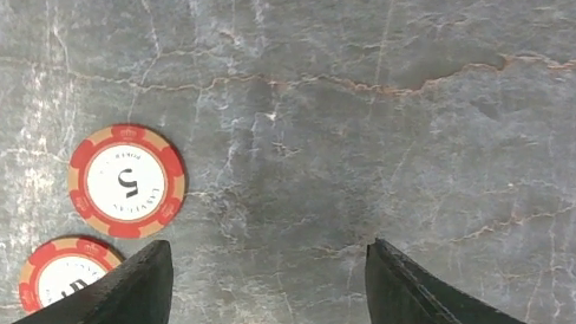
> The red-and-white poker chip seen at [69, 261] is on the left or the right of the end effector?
left
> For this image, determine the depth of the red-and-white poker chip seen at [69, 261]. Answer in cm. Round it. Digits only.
18
